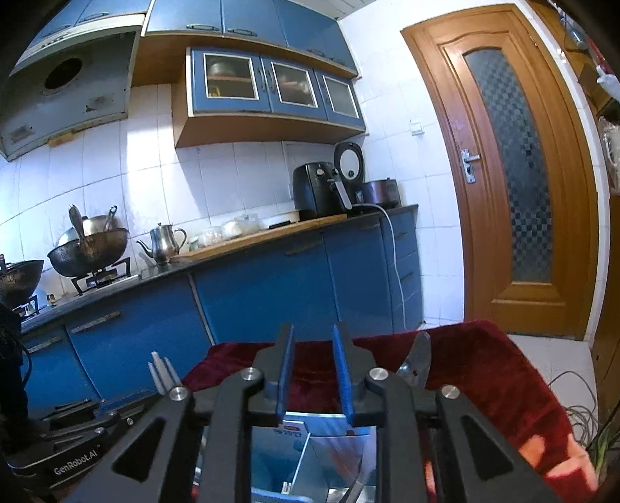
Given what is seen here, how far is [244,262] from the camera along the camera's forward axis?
64.7 centimetres

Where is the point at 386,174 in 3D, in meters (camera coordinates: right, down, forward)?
(0.479, -0.491, 1.401)

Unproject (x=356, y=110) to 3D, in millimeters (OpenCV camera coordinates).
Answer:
(297, -917, 1341)

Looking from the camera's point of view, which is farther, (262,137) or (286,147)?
(286,147)

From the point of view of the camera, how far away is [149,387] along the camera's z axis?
43.8cm

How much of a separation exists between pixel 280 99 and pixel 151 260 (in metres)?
0.93

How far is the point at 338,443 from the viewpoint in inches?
5.03

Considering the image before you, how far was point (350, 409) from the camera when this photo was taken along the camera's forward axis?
6.4cm

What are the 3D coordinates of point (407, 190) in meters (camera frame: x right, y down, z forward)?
(0.583, -0.375, 1.327)

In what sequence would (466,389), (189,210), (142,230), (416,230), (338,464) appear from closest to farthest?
(338,464) < (466,389) < (142,230) < (189,210) < (416,230)

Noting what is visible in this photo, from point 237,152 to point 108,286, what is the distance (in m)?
0.96

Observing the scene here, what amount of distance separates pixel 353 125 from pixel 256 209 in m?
0.78

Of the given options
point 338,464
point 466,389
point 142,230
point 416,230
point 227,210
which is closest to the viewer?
point 338,464

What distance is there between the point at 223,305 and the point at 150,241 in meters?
0.57

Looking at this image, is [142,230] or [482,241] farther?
[482,241]

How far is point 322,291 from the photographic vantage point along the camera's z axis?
836 mm

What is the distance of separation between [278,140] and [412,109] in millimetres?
816

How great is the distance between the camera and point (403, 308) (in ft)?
4.05

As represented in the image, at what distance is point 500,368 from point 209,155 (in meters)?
1.30

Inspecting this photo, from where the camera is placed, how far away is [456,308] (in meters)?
1.25

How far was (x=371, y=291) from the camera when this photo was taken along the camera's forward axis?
1.03m

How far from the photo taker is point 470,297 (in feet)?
3.74

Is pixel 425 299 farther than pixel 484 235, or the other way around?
pixel 425 299
